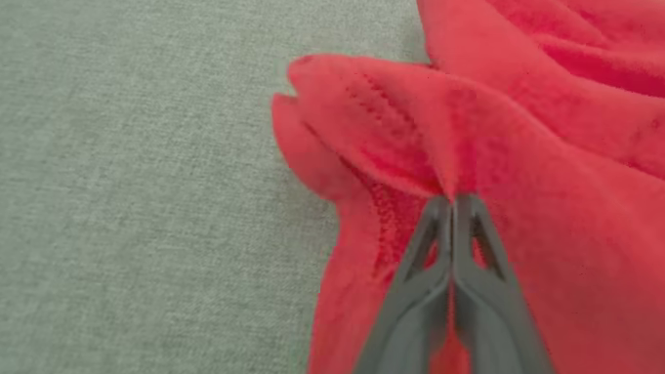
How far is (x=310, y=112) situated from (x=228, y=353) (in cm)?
7.0

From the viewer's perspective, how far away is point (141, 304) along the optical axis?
0.469 ft

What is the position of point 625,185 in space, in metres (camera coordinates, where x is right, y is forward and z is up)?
(0.093, 0.136, 0.001)

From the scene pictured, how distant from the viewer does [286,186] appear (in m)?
0.16

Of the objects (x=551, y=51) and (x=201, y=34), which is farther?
(x=201, y=34)

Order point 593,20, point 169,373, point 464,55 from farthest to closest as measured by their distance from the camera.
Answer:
point 593,20 → point 464,55 → point 169,373

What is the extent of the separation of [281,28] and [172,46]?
4.4 cm

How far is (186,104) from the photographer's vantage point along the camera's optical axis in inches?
7.37

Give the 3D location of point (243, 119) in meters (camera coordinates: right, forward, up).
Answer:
(-0.031, 0.182, 0.024)

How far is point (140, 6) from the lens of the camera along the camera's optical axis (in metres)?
0.23

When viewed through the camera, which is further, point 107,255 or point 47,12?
point 47,12

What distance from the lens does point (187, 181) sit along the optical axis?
0.17 m

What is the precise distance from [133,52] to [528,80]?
0.15 metres

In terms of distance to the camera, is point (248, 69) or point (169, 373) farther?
point (248, 69)

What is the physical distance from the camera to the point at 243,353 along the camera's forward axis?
134mm

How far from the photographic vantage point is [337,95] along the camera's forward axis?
5.40 inches

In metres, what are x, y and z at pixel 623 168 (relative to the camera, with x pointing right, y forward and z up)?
(0.096, 0.141, 0.007)

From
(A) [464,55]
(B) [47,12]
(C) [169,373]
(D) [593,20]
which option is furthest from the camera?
(B) [47,12]

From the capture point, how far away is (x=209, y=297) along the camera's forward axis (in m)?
0.14

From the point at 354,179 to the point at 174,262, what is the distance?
58 mm

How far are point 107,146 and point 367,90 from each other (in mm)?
93

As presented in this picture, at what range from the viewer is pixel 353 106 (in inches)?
5.31

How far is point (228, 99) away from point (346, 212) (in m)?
0.07
